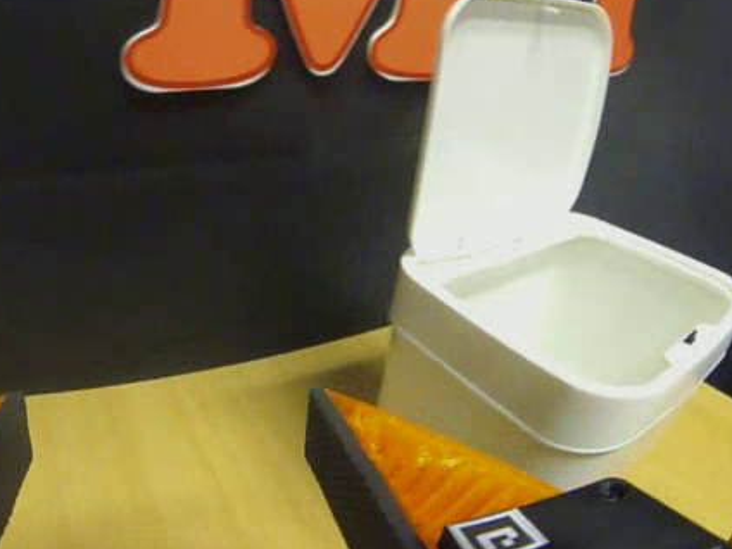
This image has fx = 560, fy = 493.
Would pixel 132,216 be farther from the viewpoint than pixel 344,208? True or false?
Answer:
false
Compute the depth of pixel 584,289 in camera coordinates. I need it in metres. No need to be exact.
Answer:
0.50 m
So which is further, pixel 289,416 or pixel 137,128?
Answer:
pixel 289,416
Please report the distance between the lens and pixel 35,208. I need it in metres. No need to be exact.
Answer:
0.35 m
